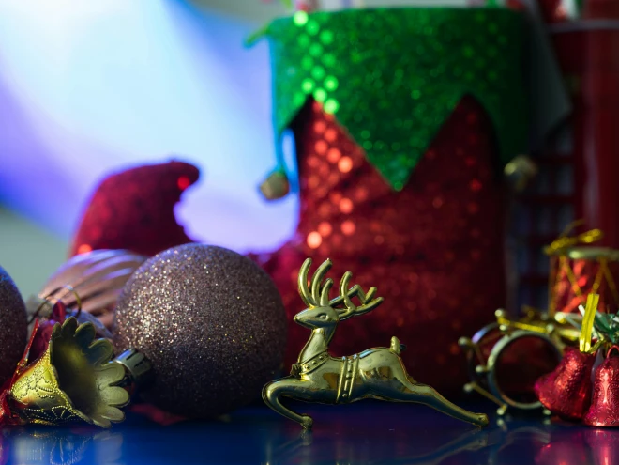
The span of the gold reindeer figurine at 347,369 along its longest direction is 7cm.
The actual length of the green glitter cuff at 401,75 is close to 11cm.
